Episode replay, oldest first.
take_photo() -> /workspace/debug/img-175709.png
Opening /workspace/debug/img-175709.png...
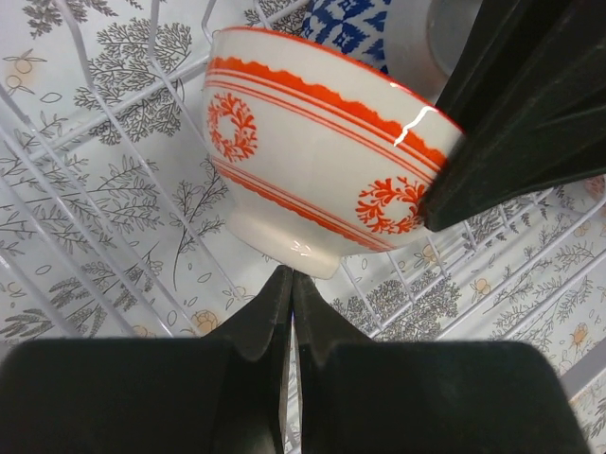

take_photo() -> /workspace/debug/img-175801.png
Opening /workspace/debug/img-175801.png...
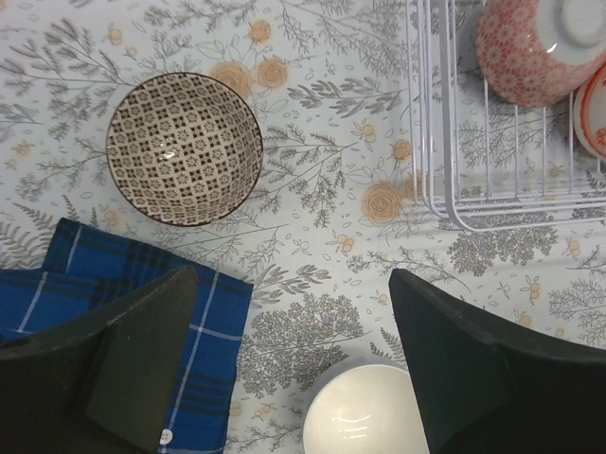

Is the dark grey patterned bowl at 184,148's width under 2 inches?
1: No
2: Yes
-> 1
